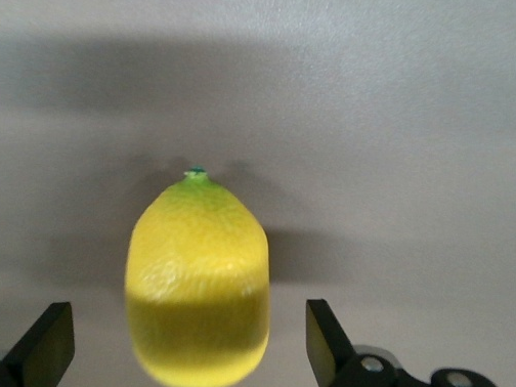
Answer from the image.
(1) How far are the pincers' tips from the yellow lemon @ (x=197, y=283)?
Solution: 4 centimeters.
